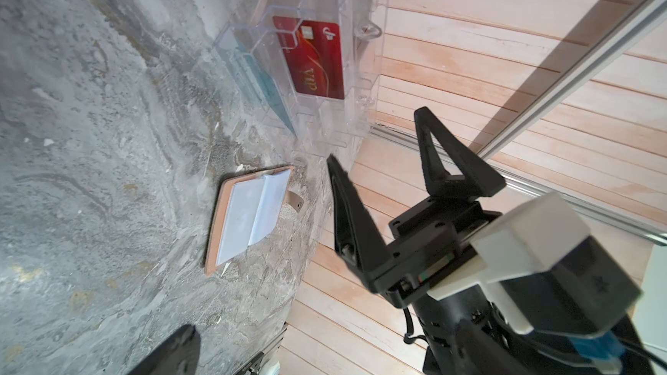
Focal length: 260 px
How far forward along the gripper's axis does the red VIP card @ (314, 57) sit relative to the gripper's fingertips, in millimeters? 185
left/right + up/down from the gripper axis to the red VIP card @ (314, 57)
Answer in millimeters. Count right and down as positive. -9, -79
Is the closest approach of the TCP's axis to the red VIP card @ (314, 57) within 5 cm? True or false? false
